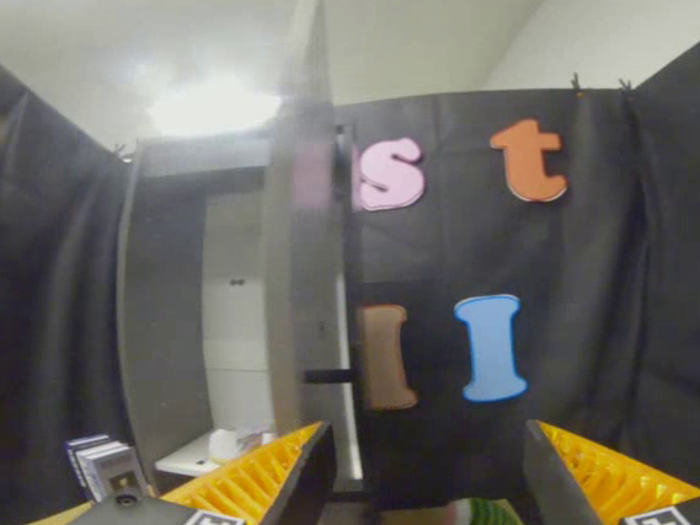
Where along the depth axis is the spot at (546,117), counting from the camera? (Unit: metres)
0.977 m
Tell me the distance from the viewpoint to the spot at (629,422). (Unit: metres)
0.774 m
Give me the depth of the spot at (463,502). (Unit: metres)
0.657 m
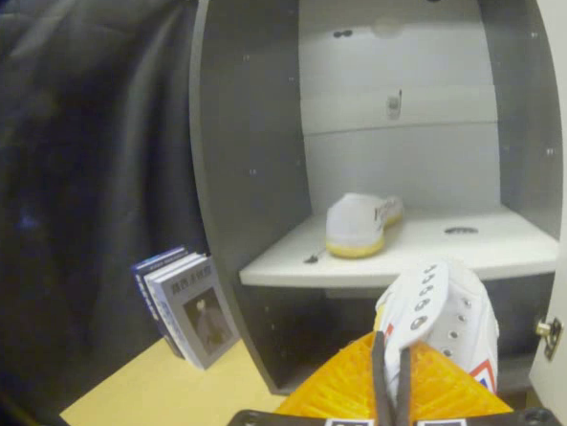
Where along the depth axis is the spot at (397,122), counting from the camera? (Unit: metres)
0.443 m
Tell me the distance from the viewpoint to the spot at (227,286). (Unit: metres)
0.310 m
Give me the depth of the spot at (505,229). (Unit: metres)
0.298 m
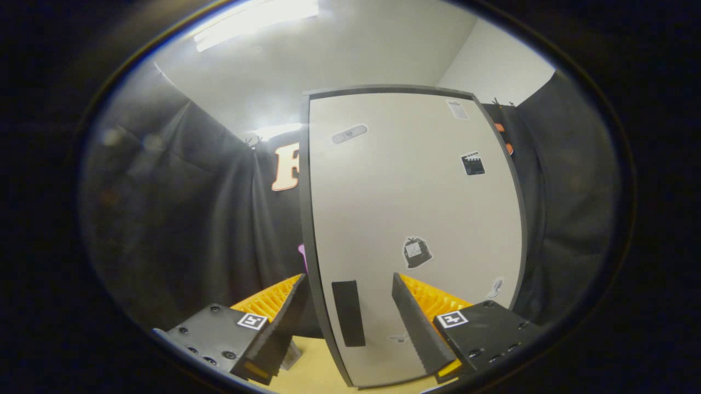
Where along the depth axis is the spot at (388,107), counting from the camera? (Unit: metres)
0.248 m
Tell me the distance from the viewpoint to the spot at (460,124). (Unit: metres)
0.239 m
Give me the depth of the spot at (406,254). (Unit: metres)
0.202 m
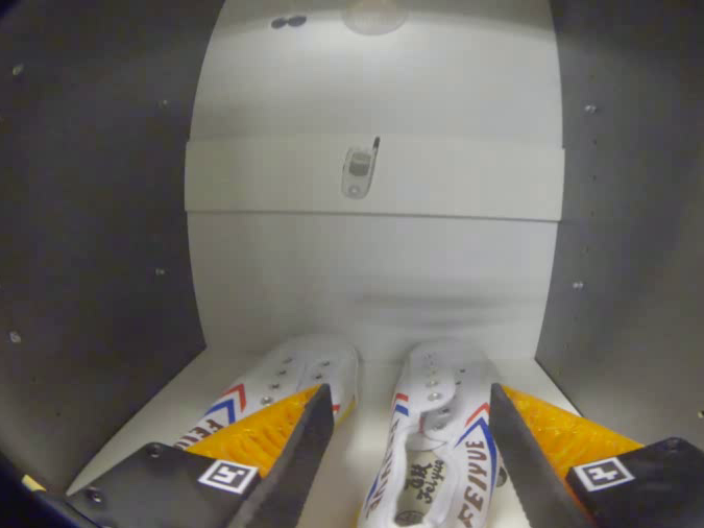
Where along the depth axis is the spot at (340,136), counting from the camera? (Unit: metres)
0.251 m
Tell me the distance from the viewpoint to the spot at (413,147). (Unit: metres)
0.246 m
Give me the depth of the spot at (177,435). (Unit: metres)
0.184 m
